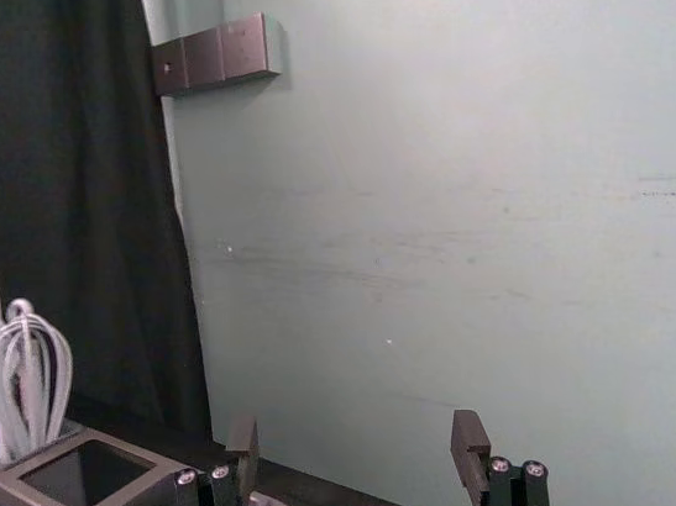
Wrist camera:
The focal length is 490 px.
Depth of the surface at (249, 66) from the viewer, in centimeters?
I'd estimate 74.7 cm.

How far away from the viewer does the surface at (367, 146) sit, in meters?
Approximately 0.727 m.

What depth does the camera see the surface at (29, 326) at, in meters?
The depth is 0.283 m.

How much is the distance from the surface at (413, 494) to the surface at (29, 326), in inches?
Straight line: 28.1 in.

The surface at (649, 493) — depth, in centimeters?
63.1 cm or so.

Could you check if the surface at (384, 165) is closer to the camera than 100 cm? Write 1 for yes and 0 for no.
1

